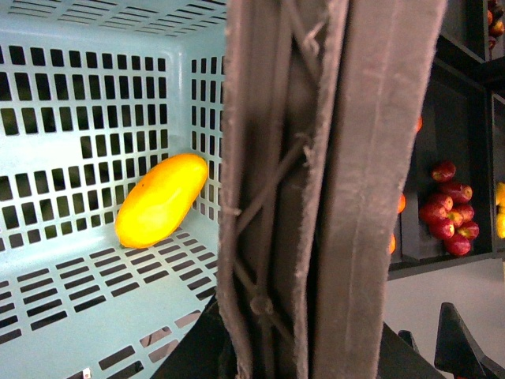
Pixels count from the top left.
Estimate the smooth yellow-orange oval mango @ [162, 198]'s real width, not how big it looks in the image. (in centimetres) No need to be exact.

6

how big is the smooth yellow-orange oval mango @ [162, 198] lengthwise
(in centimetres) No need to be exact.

11

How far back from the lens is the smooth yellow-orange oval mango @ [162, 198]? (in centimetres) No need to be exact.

29

